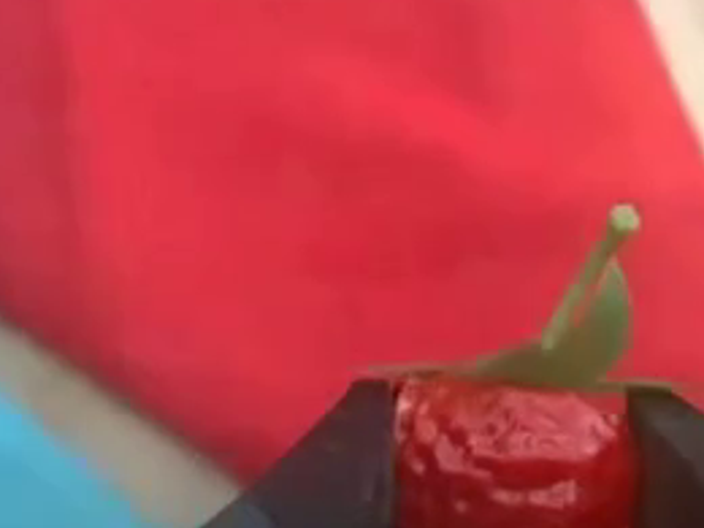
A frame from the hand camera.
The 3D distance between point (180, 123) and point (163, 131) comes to 0.3 cm.
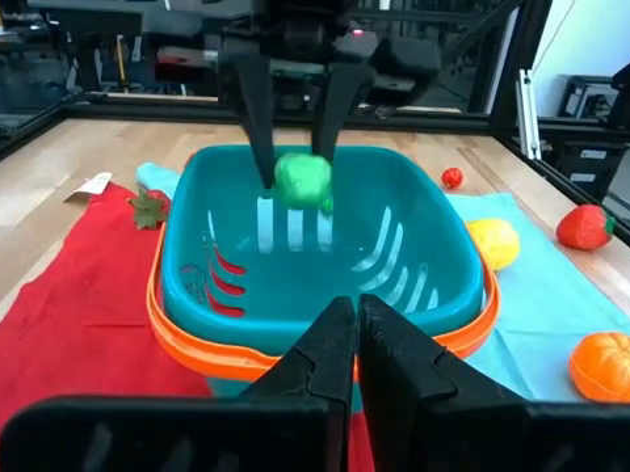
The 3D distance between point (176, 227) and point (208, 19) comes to 13.0 cm.
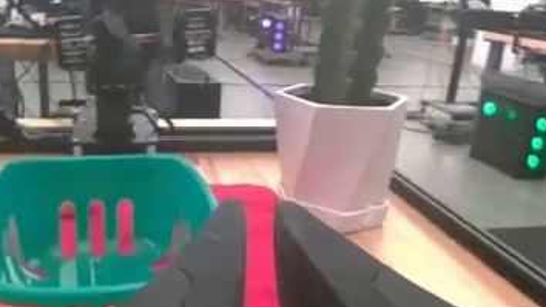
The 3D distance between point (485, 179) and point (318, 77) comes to 327.1 cm.
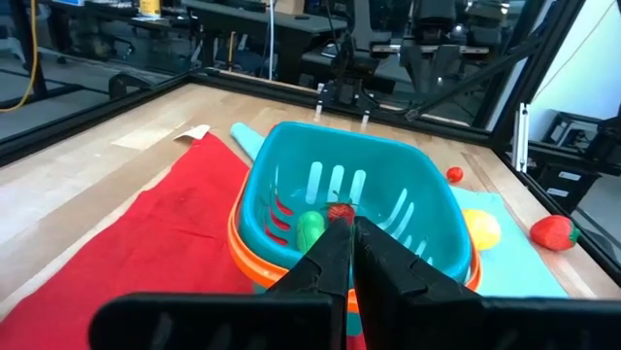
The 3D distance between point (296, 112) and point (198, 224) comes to 41.3 cm.
